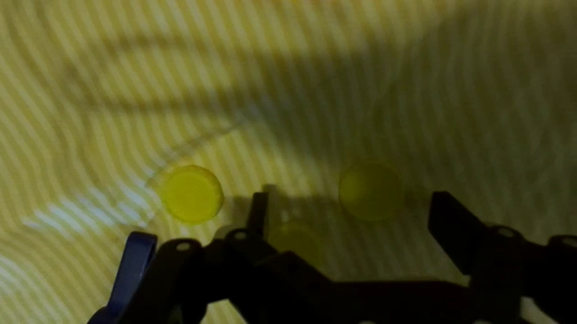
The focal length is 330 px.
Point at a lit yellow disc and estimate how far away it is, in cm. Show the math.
Pixel: (192, 195)
Edges: (180, 166), (203, 222)
Size in the image = √((203 - 180)² + (222 - 166)²) = 61 px
Physical size ≈ 3.2 cm
Distance = focal length × physical size / size in the image = 330 × 3.2 / 61 = 17.3 cm
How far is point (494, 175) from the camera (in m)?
0.156
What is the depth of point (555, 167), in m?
0.150
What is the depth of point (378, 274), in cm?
17.7
